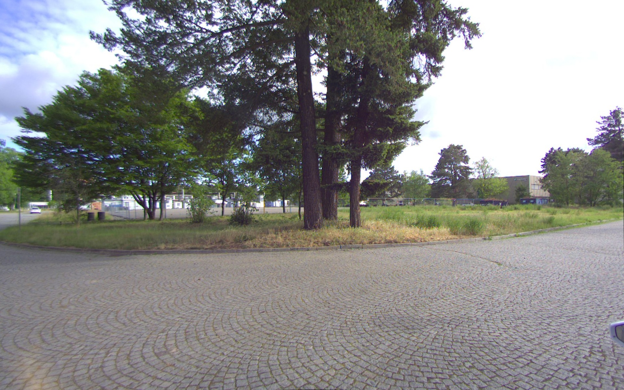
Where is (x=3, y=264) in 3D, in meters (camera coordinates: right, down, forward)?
(-8.02, 1.66, 8.25)

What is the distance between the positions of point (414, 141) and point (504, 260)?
13.7 m

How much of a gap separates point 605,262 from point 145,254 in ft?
41.3

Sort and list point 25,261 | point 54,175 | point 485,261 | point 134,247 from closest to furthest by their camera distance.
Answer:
point 485,261 → point 25,261 → point 134,247 → point 54,175

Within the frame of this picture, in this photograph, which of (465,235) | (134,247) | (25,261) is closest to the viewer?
(25,261)

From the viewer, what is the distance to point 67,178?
19.1 meters

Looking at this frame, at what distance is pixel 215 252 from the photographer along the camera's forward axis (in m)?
10.1

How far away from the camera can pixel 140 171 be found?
22.3m

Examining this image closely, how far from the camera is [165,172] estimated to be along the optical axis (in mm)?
25037

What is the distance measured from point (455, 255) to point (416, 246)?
2.10 metres

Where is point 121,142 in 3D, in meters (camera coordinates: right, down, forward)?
(-12.76, -3.47, 21.12)

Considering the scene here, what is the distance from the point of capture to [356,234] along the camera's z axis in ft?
39.9

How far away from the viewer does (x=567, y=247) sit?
1009 centimetres

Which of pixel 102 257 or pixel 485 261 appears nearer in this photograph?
pixel 485 261

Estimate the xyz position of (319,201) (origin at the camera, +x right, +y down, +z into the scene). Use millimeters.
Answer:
(195, 165, 12990)

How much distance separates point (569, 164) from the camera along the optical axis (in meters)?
56.7

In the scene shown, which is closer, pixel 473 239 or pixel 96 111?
pixel 473 239

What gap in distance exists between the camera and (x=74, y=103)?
74.8 feet

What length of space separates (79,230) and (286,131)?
35.3 ft

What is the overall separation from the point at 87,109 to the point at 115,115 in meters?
3.37

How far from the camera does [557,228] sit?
1670cm

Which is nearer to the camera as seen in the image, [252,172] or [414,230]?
[252,172]

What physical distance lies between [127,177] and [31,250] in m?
14.6
